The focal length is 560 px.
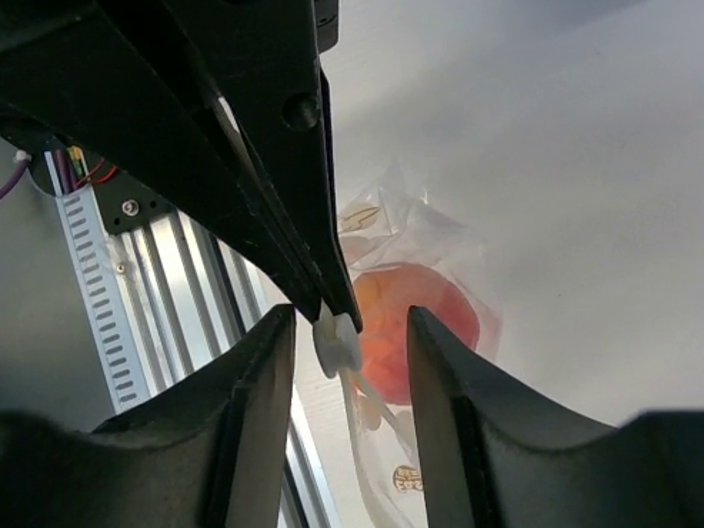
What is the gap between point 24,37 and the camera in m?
0.07

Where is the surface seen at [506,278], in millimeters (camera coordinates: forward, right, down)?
(402, 111, 10)

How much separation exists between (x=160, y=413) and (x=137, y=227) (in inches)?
17.46

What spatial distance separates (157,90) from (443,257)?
1.112 ft

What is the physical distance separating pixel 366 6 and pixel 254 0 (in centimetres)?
38.3

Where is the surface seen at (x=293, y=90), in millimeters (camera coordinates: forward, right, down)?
(104, -11, -33)

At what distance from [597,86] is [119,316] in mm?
430

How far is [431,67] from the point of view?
415mm

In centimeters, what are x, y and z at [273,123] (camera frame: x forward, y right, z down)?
(10.9, -1.5, -2.8)

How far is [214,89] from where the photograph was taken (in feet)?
0.34

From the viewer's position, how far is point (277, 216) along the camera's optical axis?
13.2 centimetres

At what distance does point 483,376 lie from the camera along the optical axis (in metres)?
0.10

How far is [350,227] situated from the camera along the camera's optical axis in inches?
17.11

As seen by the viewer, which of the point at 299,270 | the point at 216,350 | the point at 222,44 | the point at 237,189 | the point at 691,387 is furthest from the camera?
the point at 216,350

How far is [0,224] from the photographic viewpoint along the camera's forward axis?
1.755 ft

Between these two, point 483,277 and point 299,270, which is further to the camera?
point 483,277

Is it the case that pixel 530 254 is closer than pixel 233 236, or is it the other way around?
pixel 233 236

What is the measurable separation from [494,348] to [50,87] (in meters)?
0.37

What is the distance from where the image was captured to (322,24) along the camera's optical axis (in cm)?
14.8

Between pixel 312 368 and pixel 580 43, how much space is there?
12.31 inches

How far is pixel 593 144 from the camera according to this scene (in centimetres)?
38.4

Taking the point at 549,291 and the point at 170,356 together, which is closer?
the point at 549,291

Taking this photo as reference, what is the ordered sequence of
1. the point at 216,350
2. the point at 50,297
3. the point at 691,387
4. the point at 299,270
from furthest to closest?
the point at 50,297 > the point at 216,350 > the point at 691,387 > the point at 299,270
